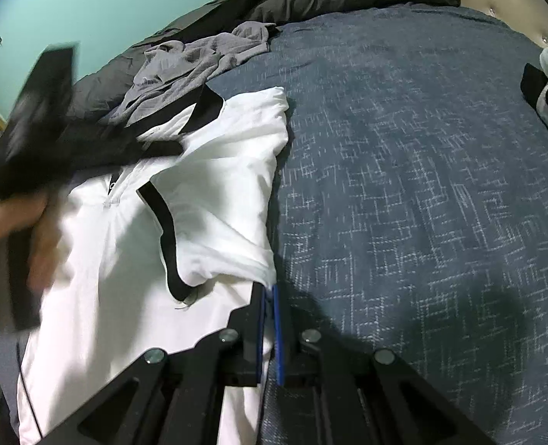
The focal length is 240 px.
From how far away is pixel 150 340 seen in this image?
0.137m

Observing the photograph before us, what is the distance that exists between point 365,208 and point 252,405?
0.428 feet

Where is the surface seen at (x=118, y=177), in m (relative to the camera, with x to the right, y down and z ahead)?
(-0.232, -0.069, 0.296)

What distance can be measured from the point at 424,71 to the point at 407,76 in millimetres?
29

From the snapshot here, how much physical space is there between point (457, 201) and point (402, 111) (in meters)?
0.106

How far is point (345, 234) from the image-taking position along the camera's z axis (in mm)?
136

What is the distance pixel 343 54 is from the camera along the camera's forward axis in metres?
0.287

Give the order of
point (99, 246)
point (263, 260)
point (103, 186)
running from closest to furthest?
point (263, 260) → point (99, 246) → point (103, 186)

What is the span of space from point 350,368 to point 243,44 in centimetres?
60.1

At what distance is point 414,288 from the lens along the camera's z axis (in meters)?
0.102

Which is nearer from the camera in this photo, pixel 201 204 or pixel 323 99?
pixel 201 204

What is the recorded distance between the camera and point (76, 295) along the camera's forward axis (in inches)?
7.70

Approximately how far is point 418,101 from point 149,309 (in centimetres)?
29.6

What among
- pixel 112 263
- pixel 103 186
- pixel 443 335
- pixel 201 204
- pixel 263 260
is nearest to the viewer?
pixel 443 335

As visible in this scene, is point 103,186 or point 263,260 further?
point 103,186

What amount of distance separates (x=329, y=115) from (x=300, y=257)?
14.3cm

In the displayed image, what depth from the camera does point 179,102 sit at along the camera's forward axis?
1.097ft

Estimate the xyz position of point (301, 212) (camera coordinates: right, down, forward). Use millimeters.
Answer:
(18, -7, 158)

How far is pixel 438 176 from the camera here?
128 millimetres

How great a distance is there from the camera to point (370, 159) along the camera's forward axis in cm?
15.8

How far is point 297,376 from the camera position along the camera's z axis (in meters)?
0.063

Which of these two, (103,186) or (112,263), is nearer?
(112,263)

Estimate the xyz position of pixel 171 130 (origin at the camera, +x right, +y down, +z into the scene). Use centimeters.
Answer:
(-14.9, -13.6, 30.7)
